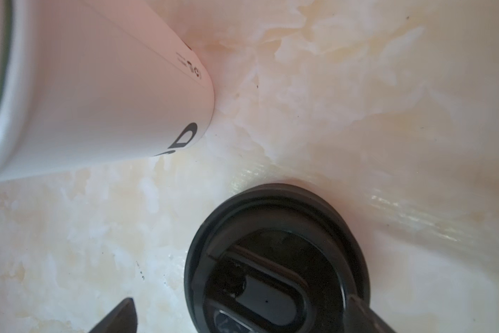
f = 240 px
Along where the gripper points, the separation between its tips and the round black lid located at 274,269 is 1.4 centimetres.
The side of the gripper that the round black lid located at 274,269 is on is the right.
